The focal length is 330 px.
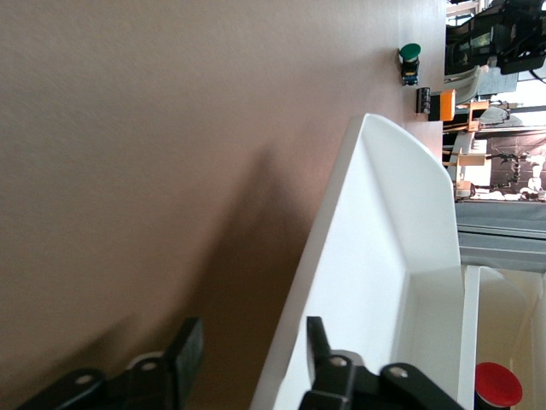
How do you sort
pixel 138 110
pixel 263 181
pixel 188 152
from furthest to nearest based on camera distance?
pixel 263 181
pixel 188 152
pixel 138 110

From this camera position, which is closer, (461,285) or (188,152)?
(188,152)

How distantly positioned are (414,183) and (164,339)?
0.251 m

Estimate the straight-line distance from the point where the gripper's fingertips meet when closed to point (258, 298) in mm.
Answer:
114

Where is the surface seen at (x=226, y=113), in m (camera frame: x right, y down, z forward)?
(-0.034, -0.066, 0.229)

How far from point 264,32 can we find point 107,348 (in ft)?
0.800

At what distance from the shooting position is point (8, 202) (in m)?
0.125

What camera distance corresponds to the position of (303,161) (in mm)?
329

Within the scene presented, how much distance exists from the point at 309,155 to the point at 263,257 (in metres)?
0.122

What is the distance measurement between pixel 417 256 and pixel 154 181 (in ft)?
1.025

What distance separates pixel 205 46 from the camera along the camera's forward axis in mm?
207

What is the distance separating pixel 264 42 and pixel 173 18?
0.093 m

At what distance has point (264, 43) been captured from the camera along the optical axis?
0.262m

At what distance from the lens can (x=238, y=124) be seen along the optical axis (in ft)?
0.789

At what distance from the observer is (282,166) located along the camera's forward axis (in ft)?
0.976

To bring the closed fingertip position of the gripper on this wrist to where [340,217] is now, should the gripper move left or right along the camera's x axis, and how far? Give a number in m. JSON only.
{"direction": "right", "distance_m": 0.061}

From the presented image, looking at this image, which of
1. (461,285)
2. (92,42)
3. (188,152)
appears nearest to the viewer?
(92,42)

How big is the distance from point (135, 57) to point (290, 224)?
0.635ft

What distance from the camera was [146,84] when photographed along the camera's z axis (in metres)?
0.173

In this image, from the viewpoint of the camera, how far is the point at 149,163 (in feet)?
0.585

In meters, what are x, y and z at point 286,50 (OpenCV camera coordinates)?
(0.009, -0.139, 0.290)

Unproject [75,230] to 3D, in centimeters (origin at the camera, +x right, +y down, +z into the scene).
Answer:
(-9.0, 1.0, 14.7)

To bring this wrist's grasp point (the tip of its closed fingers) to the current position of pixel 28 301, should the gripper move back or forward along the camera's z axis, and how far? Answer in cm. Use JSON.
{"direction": "back", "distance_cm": 3.1}

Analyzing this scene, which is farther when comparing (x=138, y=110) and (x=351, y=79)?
(x=351, y=79)

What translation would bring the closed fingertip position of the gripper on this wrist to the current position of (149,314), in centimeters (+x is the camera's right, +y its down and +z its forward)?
(-6.0, -0.3, 2.0)

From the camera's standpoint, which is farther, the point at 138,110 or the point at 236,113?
the point at 236,113

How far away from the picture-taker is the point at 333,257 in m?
0.250
